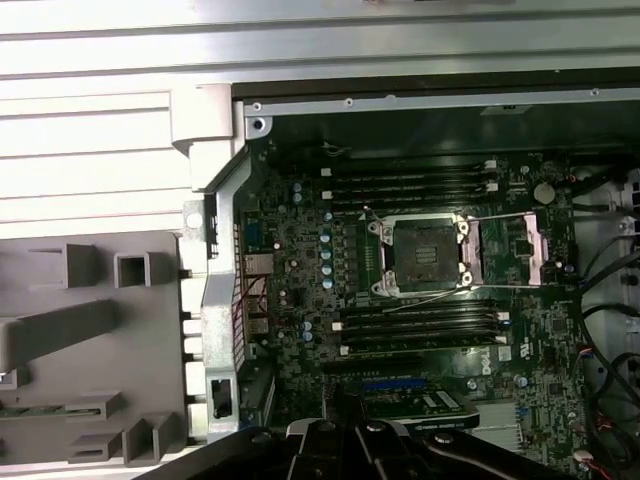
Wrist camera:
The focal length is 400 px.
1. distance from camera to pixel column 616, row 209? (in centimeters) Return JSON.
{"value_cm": 38.1}
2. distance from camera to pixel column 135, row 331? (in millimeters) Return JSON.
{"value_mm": 370}
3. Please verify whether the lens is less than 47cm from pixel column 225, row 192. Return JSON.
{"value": true}
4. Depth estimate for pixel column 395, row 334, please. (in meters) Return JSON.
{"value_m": 0.358}
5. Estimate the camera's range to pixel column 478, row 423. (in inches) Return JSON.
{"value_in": 11.6}
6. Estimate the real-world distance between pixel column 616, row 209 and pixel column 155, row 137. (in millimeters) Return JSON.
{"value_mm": 452}
